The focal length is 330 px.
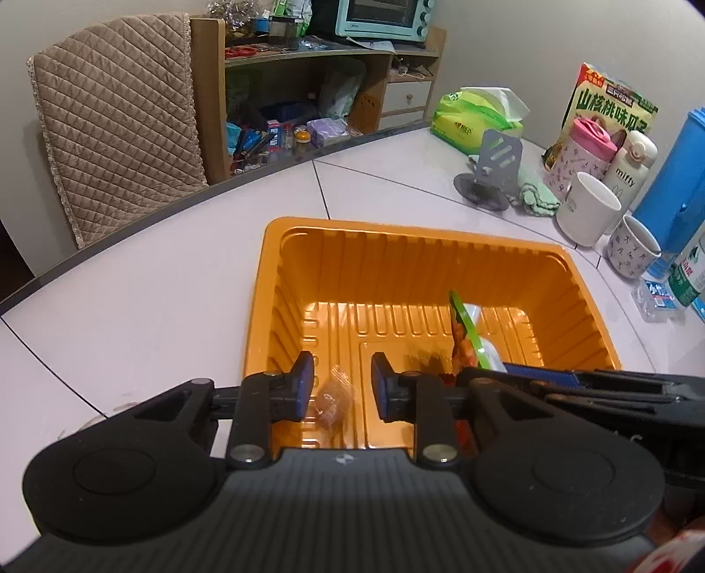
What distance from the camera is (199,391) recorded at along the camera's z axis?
0.09m

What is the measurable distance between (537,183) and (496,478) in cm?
52.0

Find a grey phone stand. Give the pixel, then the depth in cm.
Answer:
(495, 169), 37.4 cm

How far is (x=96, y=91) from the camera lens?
51.7cm

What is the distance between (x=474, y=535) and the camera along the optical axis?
0.04m

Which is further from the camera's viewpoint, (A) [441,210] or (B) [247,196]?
(A) [441,210]

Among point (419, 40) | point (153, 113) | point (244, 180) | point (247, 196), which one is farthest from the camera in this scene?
point (419, 40)

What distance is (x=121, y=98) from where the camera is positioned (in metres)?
0.58

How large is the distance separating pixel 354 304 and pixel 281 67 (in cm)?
115.9

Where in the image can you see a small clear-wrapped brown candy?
(333, 399)

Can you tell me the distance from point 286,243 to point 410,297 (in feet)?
0.38

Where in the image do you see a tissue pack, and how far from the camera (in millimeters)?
[476,118], 461 millimeters

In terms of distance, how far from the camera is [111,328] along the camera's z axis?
0.22 m

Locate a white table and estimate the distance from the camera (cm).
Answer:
[154, 282], 26.1 cm

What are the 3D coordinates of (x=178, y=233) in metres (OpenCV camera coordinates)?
(-0.169, -0.047, 0.303)

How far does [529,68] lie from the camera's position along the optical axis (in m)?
0.84

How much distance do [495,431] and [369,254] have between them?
0.19m

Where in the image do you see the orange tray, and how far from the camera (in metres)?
[273, 264], 0.206 metres

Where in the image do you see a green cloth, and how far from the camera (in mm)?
(535, 196), 401 mm

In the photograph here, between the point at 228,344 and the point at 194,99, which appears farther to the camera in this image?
the point at 194,99

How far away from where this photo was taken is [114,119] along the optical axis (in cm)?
59.9

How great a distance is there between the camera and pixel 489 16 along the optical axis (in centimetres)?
80.9

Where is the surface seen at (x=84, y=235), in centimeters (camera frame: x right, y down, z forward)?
(-72.3, -12.2, 69.9)
